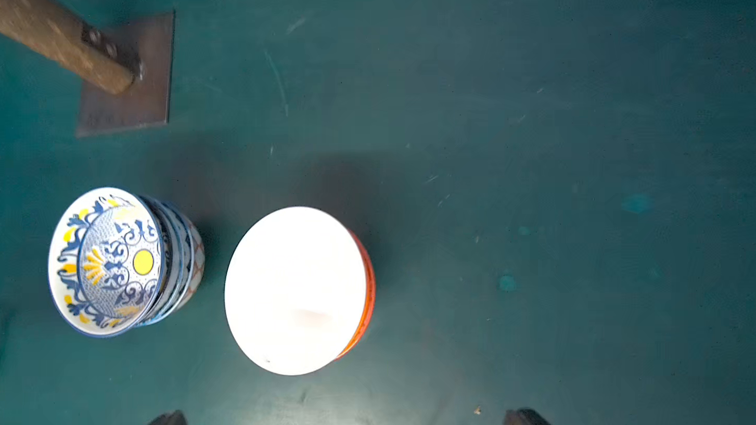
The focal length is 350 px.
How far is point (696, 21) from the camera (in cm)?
28.9
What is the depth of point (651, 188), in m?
0.284
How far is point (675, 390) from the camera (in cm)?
26.6
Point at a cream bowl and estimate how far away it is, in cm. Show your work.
Pixel: (295, 290)
Opposite edges: (260, 219), (334, 360)
Size in pixels = sqrt((334 - 260)^2 + (360 - 219)^2) = 159 px
Actual size ≈ 11.0 cm
Depth = focal length * actual size / size in pixels = 350 * 11.0 / 159 = 24.2 cm
